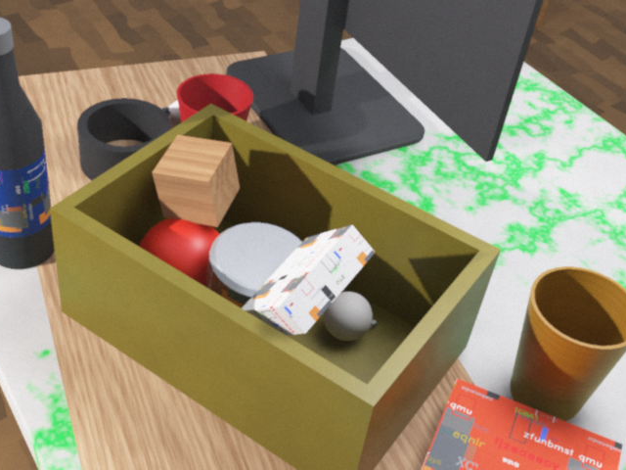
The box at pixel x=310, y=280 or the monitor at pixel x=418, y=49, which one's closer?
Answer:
the box
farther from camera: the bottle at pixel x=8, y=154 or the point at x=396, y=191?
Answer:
the point at x=396, y=191
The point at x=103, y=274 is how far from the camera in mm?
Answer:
690 millimeters
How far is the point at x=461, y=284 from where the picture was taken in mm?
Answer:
674 millimeters
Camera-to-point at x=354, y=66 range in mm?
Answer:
1107 millimeters
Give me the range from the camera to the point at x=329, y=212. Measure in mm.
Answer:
783 millimeters
